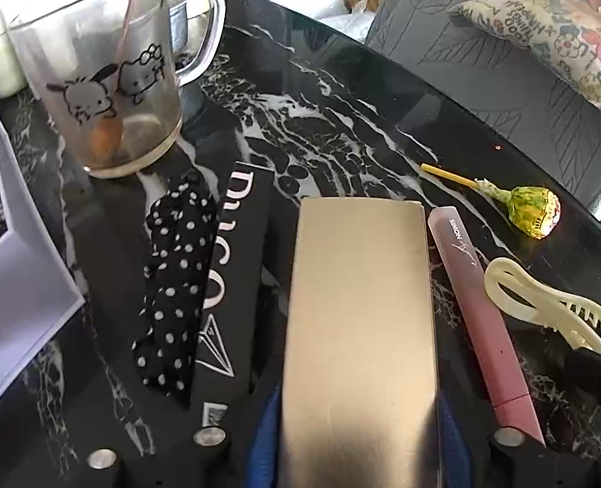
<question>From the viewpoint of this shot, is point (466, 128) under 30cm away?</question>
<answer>yes</answer>
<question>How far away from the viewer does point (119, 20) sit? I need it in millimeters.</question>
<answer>127</answer>
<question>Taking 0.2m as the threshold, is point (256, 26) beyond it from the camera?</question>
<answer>yes</answer>
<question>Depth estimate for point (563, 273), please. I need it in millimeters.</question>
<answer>157</answer>
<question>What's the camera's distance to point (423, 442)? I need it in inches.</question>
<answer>3.1</answer>
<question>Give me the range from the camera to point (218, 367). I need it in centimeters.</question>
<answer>11.2</answer>
